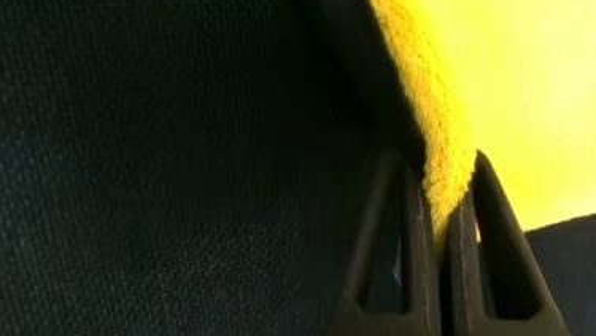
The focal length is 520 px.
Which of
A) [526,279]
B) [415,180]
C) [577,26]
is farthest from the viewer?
[577,26]

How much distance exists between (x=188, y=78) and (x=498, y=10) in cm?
8.8

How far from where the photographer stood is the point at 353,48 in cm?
12.5

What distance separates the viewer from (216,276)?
126mm

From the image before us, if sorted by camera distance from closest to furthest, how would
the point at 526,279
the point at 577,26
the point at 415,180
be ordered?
the point at 526,279, the point at 415,180, the point at 577,26

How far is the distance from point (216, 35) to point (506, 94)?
8.6 centimetres

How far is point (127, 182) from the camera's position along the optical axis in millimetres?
115

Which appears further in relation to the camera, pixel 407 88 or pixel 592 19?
pixel 592 19

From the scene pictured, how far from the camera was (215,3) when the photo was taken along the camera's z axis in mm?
113

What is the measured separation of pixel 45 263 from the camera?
112 mm

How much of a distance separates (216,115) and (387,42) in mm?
42

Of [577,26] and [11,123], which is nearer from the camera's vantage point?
[11,123]

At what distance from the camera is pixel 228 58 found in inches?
4.59

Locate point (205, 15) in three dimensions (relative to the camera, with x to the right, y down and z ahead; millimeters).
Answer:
(-19, -32, 113)

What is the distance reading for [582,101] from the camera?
15.9cm

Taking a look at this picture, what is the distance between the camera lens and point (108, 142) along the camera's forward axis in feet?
0.367

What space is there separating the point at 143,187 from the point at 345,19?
0.195ft

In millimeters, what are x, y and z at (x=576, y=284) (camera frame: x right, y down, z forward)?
(105, 44, 179)

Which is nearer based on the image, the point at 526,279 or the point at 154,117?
the point at 526,279

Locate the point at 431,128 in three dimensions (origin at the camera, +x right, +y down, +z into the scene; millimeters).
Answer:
(30, -9, 114)

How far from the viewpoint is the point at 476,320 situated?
0.083 metres

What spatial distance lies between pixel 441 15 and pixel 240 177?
0.225 ft
